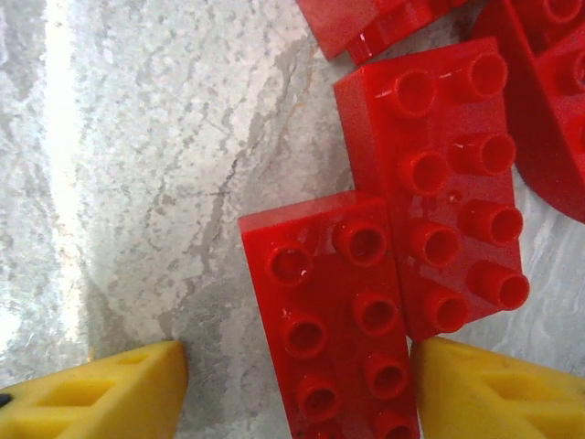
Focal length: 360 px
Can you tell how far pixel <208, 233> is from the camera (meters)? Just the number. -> 0.089
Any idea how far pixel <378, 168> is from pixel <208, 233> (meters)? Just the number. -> 0.044
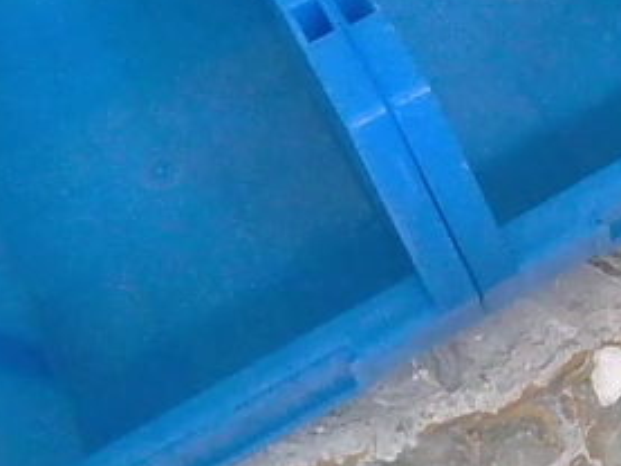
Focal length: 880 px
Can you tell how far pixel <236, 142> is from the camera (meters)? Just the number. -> 0.335
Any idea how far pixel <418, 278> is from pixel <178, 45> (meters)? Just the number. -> 0.160
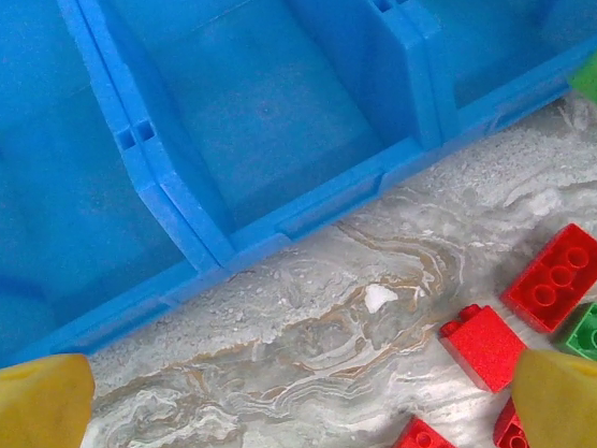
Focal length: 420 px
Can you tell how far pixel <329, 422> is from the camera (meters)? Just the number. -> 0.270
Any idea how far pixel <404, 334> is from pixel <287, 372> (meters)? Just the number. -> 0.081
